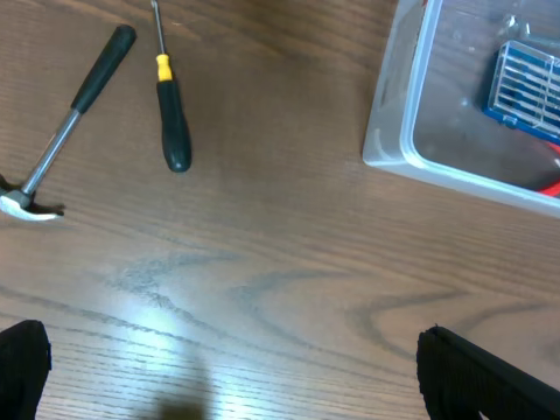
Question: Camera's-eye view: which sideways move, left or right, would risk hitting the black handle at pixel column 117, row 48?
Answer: left

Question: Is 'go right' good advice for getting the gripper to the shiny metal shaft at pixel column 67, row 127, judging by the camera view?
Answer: no

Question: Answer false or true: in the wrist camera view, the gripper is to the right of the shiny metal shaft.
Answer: true

